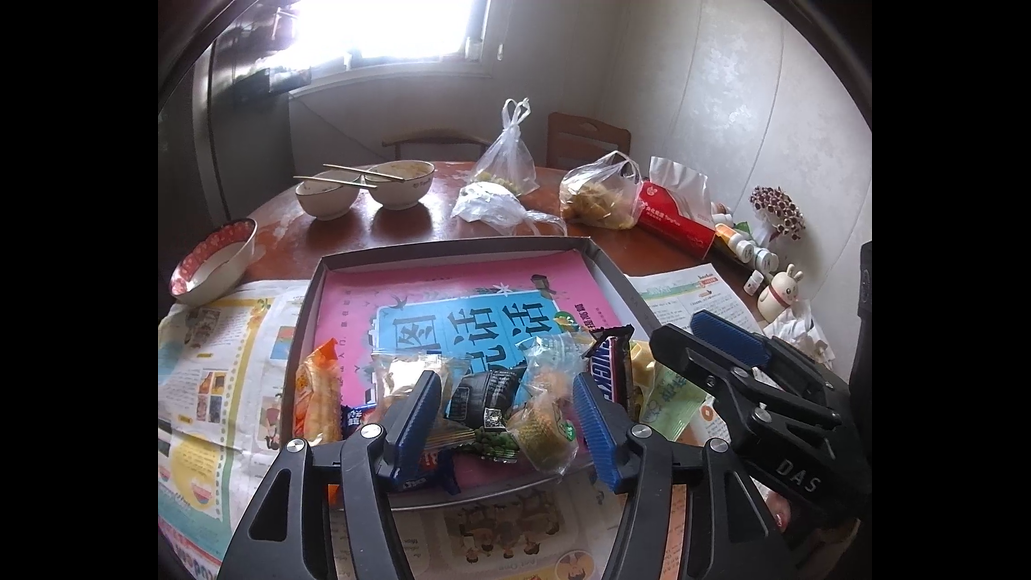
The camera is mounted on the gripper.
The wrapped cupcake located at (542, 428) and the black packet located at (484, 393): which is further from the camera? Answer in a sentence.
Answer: My answer is the black packet.
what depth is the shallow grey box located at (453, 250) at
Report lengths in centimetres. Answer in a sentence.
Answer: I'd estimate 27.9 cm.
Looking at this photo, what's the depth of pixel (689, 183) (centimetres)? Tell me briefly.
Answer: Approximately 39.9 cm.
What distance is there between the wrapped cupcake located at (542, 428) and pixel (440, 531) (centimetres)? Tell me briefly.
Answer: roughly 9.8 cm
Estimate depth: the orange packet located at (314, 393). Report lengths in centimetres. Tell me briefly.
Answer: Close to 12.4 cm.
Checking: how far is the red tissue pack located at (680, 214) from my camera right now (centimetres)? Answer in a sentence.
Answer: It's roughly 42.1 cm from the lens.
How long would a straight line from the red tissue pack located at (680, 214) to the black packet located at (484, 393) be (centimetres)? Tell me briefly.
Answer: Around 47.8 cm.
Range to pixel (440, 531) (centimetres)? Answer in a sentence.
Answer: Its depth is about 12.6 cm.
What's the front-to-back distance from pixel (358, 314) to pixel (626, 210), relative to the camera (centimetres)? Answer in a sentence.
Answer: It's 19.5 cm farther away.
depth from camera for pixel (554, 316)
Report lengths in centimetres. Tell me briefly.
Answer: Around 25.7 cm.
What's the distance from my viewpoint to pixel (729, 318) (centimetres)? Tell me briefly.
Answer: 31.2 cm, roughly.
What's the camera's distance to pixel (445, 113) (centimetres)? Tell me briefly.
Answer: Maybe 96.0 cm.
